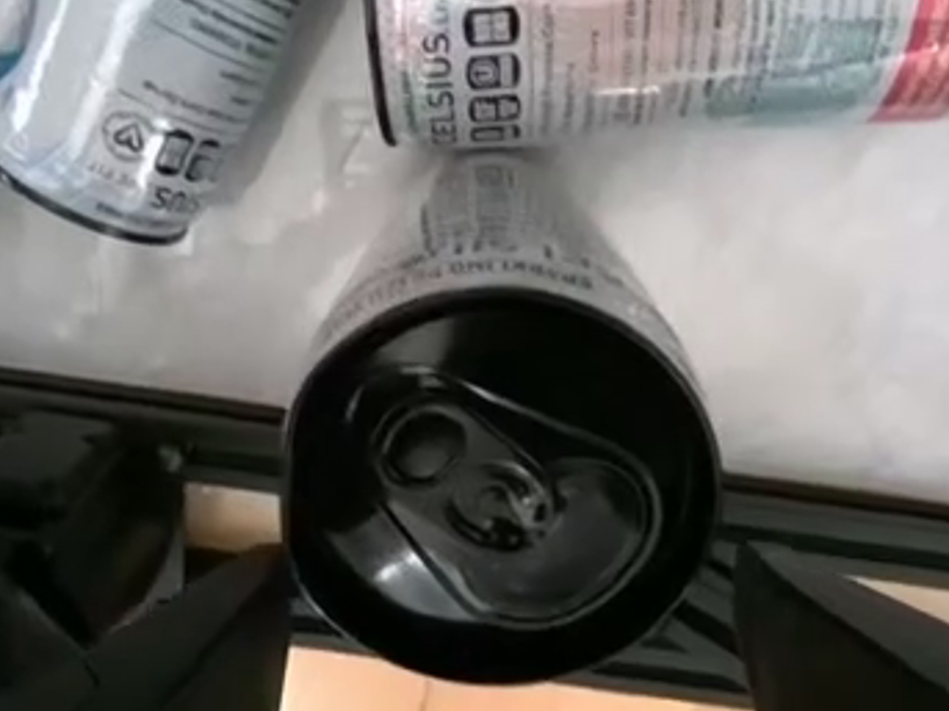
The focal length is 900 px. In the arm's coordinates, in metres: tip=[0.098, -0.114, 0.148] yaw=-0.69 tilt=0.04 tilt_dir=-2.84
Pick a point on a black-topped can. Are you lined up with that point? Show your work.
Black-topped can: at (499, 482)
Where the gripper would land: (503, 554)
Offset right in the image ≈ -0.001 m
Offset up in the image ≈ 0.011 m
Image right, in the arm's axes = (cos(yaw), sin(yaw)) = (cos(-0.69), sin(-0.69)) = (0.771, -0.637)
Image up, in the arm's axes = (-sin(yaw), cos(yaw)) = (0.637, 0.771)
Move = offset right · image right + offset up · image up = -0.001 · (0.771, -0.637) + 0.011 · (0.637, 0.771) = (0.006, 0.009) m
New position = tip + move = (0.098, -0.114) + (0.006, 0.009) = (0.104, -0.105) m
Distance to move = √(0.006² + 0.009²) = 0.011 m
Lined up (within 0.02 m)? 0.011 < 0.02, so yes
